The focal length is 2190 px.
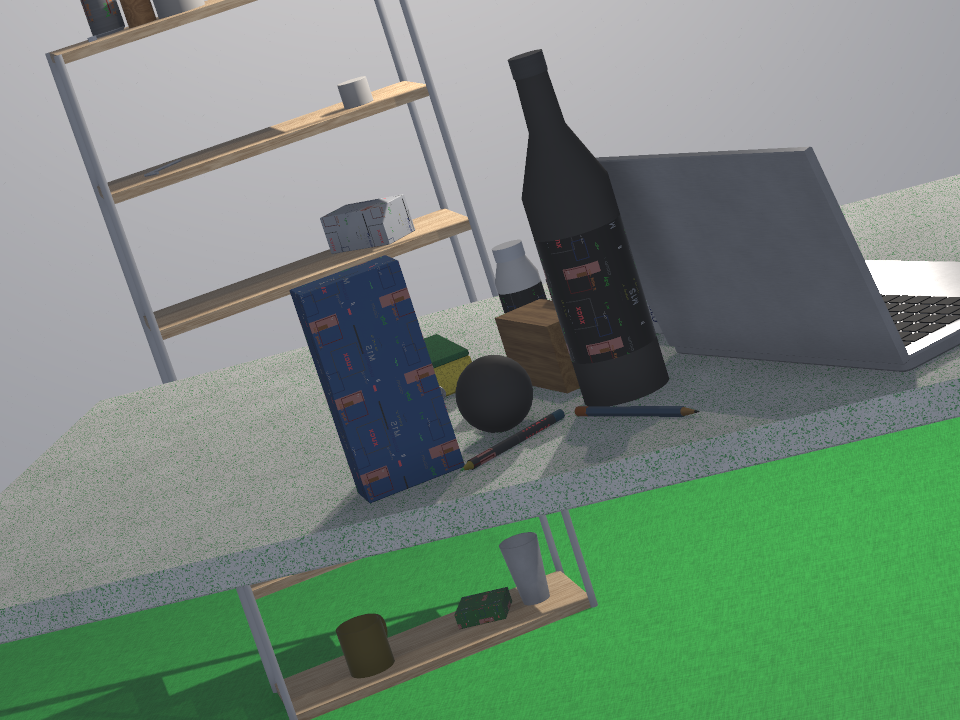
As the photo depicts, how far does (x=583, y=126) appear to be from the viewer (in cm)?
540.2

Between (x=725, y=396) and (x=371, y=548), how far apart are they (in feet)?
1.023

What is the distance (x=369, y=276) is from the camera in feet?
5.788

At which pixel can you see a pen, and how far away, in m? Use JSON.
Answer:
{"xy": [514, 440], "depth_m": 1.820}

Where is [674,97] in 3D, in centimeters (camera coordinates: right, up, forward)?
(48.5, 65.4, 545.1)

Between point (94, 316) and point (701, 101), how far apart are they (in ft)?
5.221

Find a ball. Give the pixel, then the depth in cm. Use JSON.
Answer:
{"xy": [494, 393], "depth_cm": 183.9}

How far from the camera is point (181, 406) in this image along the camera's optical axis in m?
2.358

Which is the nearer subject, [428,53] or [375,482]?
[375,482]

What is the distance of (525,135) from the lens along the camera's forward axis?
211.30 inches

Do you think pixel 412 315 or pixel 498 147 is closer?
pixel 412 315

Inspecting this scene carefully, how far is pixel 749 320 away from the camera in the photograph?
1819mm

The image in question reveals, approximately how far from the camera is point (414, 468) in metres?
1.799

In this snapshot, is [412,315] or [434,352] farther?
[434,352]

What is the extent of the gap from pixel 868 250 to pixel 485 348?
1.277 ft

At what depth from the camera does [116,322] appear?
5179 millimetres

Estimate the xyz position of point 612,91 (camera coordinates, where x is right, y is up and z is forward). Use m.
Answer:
(0.327, 0.664, 5.407)

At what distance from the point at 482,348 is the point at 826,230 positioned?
0.598 m

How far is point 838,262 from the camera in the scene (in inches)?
65.83
